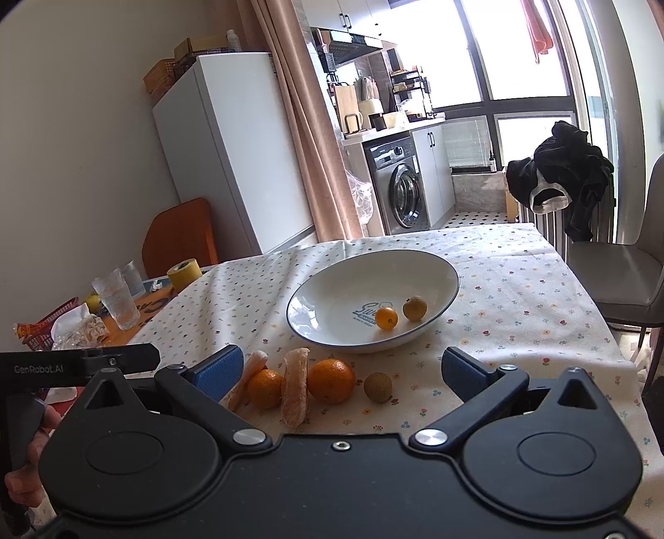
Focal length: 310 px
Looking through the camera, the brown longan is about 25 cm away.
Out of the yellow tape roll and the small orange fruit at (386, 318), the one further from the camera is the yellow tape roll.
